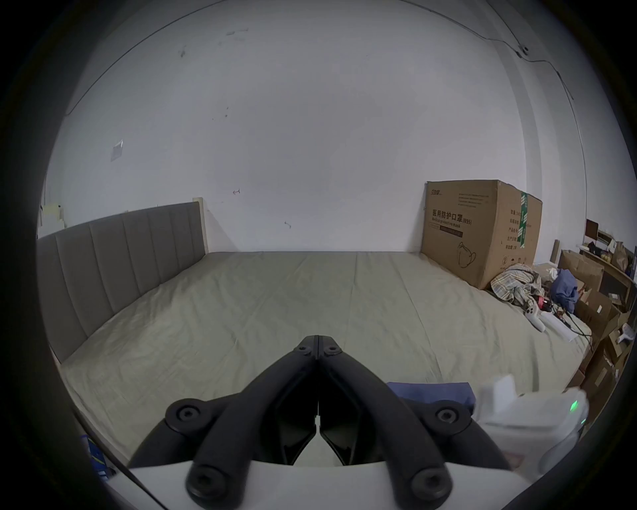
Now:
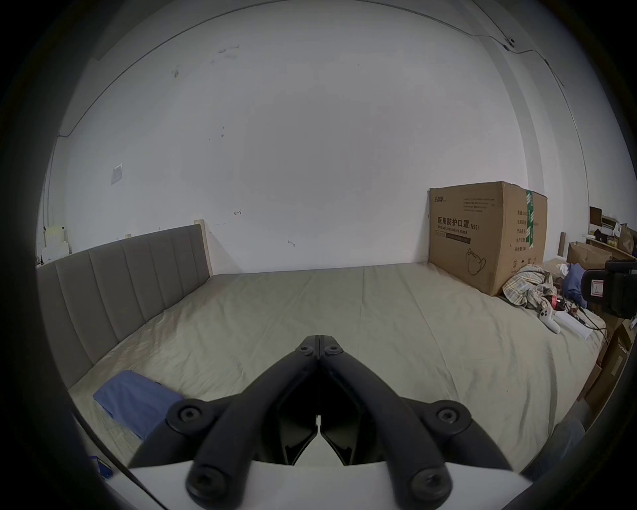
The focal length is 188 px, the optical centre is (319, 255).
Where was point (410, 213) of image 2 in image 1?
[406, 203]
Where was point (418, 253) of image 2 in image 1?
[411, 243]
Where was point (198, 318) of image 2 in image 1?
[193, 292]
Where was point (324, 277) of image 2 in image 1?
[318, 259]
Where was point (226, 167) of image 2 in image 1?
[228, 147]
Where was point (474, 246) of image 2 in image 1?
[466, 240]
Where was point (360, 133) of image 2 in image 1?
[363, 122]
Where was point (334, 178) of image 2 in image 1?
[334, 164]
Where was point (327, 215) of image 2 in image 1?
[325, 199]
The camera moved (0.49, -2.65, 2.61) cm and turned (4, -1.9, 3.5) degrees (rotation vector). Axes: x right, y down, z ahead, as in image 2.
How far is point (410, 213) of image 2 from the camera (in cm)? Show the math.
In image 1: (406, 203)
Lens distortion: too large to triangulate
Depth ≈ 110.3 cm
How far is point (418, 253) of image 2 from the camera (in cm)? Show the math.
In image 1: (411, 243)
Lens distortion: too large to triangulate
Depth ≈ 116.6 cm
